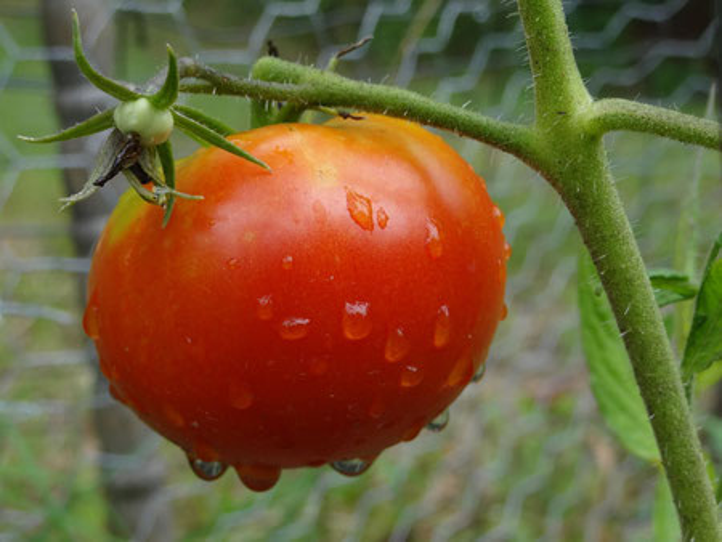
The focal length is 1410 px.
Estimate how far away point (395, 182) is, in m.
0.24
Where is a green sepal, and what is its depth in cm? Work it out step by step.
Location: (212, 137)
Opposite edges: (172, 113), (268, 169)
Span in pixels = sqrt((268 - 172)^2 + (169 - 113)^2) = 111 px
Actual span ≈ 1.8 cm
Distance = focal length * actual span / span in pixels = 1410 * 1.8 / 111 = 22.9 cm
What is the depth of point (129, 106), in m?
0.21
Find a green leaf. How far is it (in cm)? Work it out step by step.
Location: (612, 369)
Opposite edges: (580, 255), (642, 457)
Span in pixels = sqrt((642 - 580)^2 + (457 - 255)^2) = 211 px
Actual span ≈ 4.7 cm
Distance = focal length * actual span / span in pixels = 1410 * 4.7 / 211 = 31.4 cm
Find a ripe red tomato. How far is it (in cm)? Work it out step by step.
Location: (300, 295)
Opposite edges: (105, 372), (499, 218)
Span in pixels = sqrt((499 - 105)^2 + (372 - 218)^2) = 423 px
Actual span ≈ 7.1 cm
Distance = focal length * actual span / span in pixels = 1410 * 7.1 / 423 = 23.7 cm
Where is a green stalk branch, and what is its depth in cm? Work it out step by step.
Location: (360, 98)
Opposite edges: (183, 63), (533, 137)
Span in pixels = sqrt((533 - 183)^2 + (137 - 63)^2) = 358 px
Actual span ≈ 6.0 cm
Distance = focal length * actual span / span in pixels = 1410 * 6.0 / 358 = 23.6 cm
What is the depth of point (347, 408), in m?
0.24
